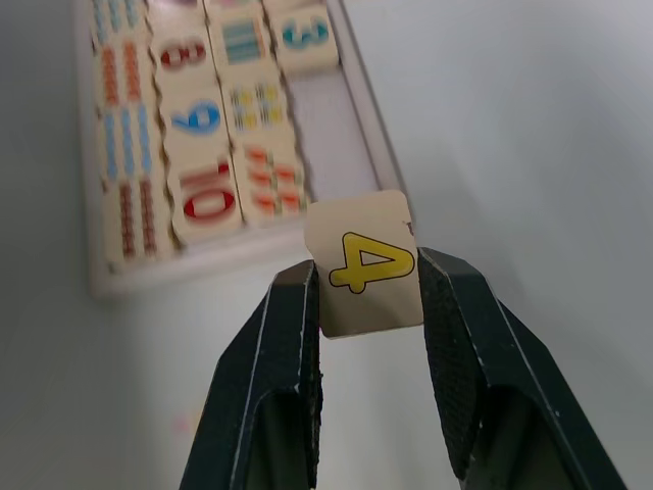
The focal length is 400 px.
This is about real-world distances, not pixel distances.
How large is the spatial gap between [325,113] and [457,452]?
0.469ft

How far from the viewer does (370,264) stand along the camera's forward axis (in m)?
0.098

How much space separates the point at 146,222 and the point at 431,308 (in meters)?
0.124

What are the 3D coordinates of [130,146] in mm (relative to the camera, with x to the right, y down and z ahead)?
(-85, -42, 172)

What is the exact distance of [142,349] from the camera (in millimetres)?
151

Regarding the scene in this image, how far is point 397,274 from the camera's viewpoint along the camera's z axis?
9.7 centimetres

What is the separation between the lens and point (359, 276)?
0.097 metres

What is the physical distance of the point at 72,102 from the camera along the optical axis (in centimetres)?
18.4

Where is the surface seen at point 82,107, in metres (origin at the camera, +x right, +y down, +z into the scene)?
(-0.113, -0.062, 0.182)

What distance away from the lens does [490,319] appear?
0.066 m

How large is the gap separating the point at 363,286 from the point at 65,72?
0.189m

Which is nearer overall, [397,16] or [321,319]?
[321,319]

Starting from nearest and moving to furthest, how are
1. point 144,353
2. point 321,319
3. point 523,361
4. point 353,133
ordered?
point 523,361 < point 321,319 < point 144,353 < point 353,133

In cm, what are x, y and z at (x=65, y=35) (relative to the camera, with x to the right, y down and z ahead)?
(-13.1, -10.4, 19.6)

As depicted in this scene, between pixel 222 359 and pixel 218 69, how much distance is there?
0.155 m

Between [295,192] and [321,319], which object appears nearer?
[321,319]

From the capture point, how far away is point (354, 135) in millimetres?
172

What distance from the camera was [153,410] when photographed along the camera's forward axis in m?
0.145

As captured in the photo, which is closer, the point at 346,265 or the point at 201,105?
the point at 346,265

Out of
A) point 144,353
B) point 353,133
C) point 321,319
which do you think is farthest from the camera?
point 353,133

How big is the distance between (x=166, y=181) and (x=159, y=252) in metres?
0.031

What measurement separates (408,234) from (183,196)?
10.4 cm

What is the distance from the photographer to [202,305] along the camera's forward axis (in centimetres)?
15.5
